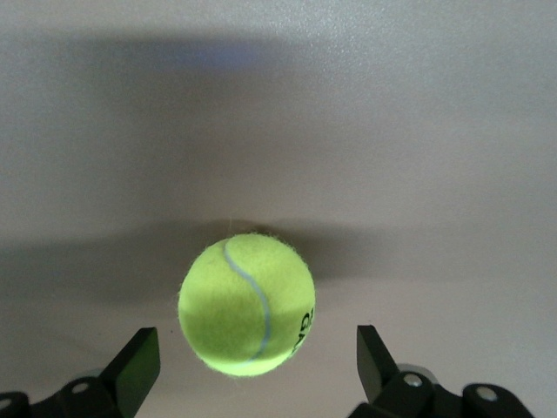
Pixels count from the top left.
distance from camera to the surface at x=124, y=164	16.5 centimeters
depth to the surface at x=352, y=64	15.3 centimeters
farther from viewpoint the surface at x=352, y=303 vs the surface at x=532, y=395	the surface at x=532, y=395
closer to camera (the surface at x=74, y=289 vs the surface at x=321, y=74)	the surface at x=321, y=74
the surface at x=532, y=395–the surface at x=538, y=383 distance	1.4 centimeters
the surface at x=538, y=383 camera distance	25.9 centimeters
